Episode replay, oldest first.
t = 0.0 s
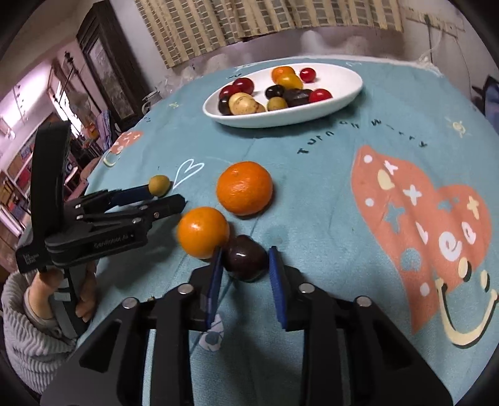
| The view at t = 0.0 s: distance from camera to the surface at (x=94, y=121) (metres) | 1.692 |
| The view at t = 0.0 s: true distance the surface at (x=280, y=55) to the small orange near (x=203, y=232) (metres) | 1.133 |
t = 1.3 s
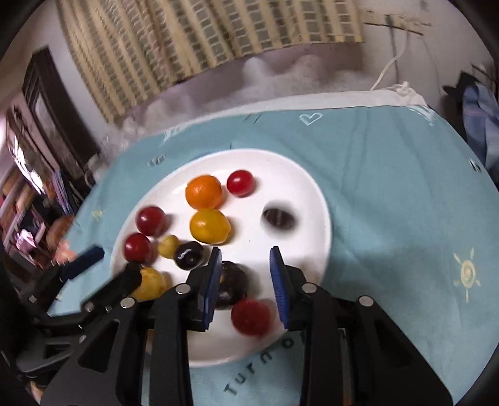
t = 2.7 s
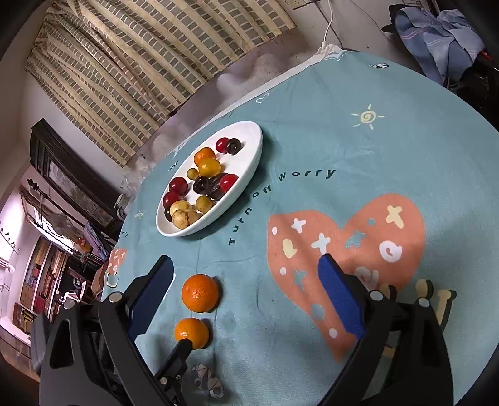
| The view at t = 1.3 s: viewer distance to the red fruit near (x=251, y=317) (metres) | 0.111 |
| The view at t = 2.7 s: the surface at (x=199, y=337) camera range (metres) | 0.156 |
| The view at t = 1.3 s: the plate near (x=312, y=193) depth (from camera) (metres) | 0.172 |
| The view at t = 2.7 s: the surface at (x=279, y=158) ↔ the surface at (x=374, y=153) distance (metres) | 0.133 |
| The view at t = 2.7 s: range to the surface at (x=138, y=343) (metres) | 0.226 |
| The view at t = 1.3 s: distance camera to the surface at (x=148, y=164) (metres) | 0.390 |
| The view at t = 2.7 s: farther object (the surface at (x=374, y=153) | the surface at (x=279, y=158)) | surface at (x=279, y=158) |
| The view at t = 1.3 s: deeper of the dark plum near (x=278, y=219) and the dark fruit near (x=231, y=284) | dark plum |
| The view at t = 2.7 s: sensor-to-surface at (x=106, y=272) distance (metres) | 0.452 |
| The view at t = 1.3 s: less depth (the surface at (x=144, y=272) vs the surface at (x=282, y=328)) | surface at (x=282, y=328) |
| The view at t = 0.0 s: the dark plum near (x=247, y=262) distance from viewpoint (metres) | 0.107 |
